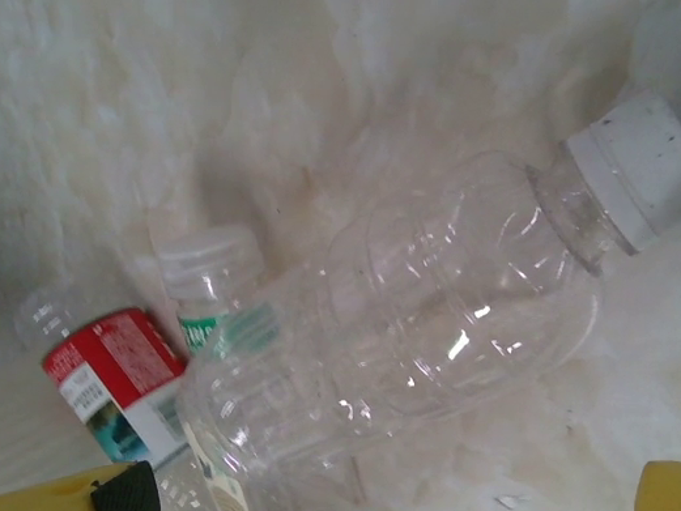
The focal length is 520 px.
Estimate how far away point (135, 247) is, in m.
0.307
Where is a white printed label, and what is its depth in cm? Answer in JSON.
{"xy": [226, 490], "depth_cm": 22.4}
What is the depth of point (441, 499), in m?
0.237
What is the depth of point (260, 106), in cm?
20.1
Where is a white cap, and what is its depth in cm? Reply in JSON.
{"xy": [638, 160], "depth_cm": 10.6}
